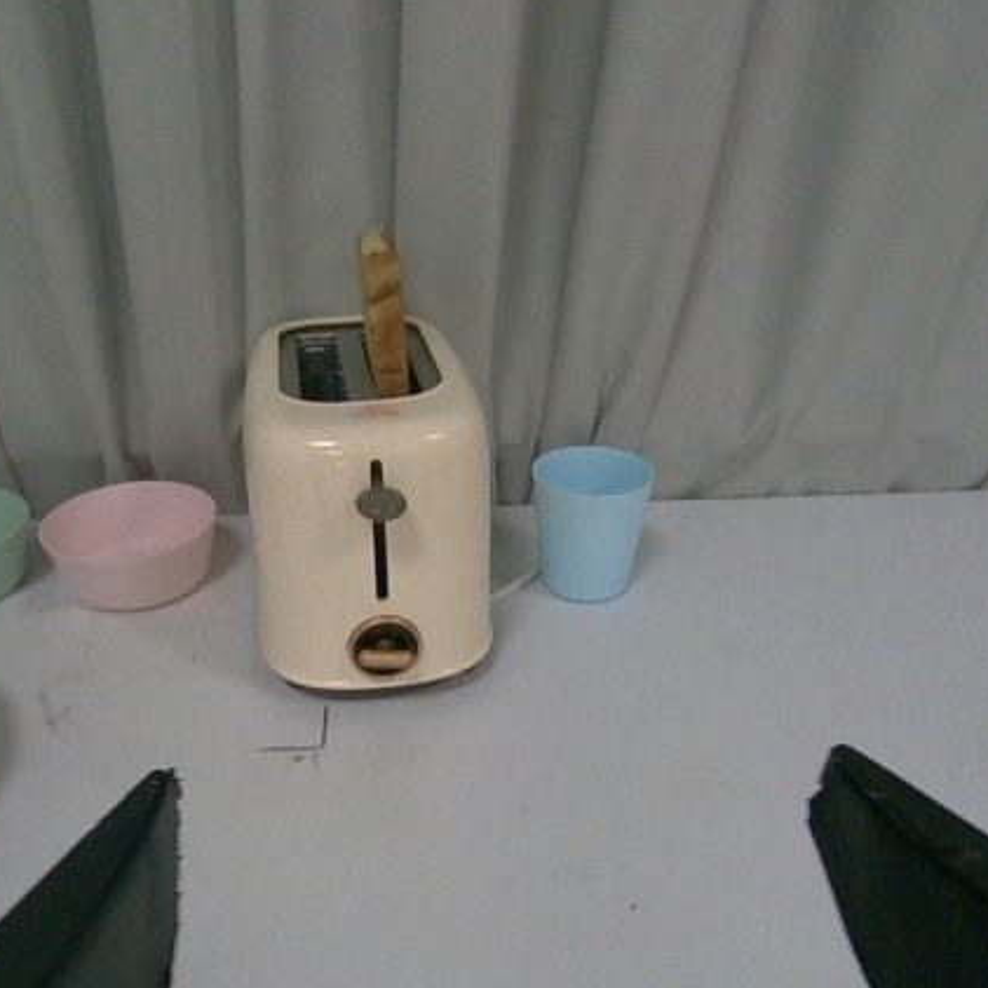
The actual length of the toaster is close to 19.6 centimetres.
The toaster is approximately 12.6 centimetres in width.
The camera is separated from the toaster by 45.9 centimetres.
